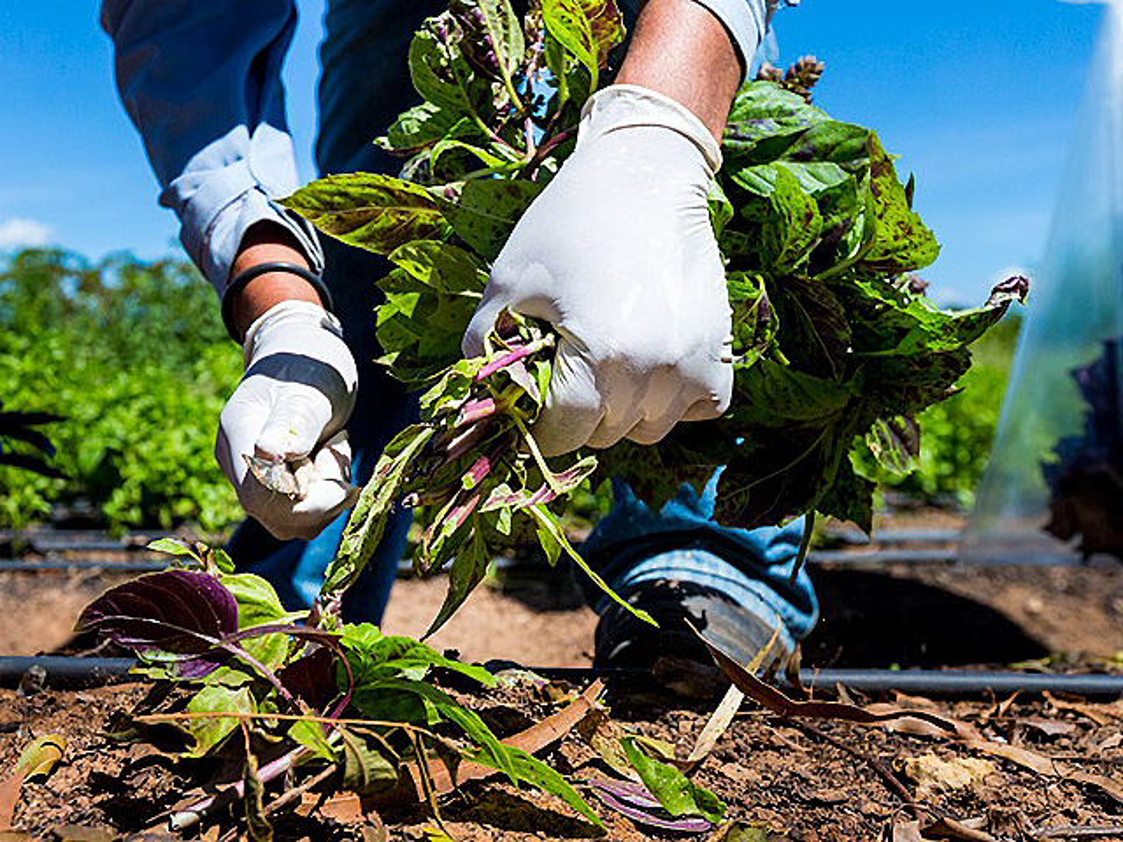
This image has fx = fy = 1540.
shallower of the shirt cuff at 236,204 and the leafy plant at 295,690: leafy plant
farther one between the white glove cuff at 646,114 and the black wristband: black wristband
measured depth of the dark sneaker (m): 0.873
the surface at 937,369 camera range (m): 0.756
